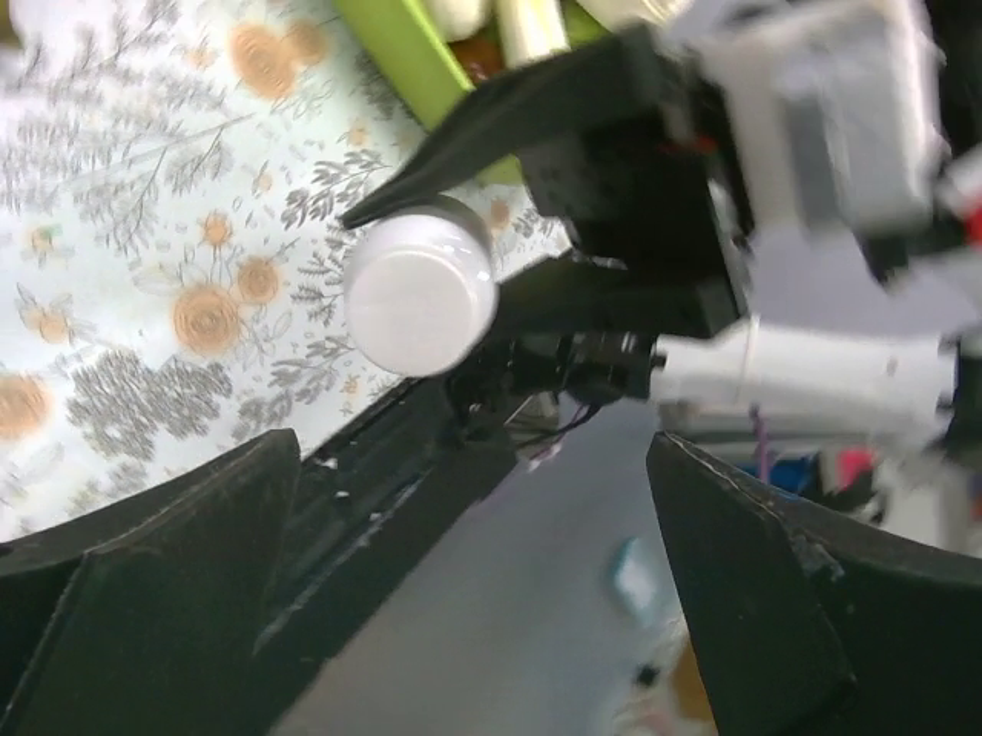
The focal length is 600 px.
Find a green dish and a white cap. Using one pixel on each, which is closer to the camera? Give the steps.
Green dish: pixel (396, 34), depth ≈ 39.9 cm
White cap: pixel (421, 290), depth ≈ 17.2 cm
Depths: 17.2 < 39.9
Closer: white cap
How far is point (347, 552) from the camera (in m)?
0.422
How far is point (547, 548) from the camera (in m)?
0.607
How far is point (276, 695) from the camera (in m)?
0.379
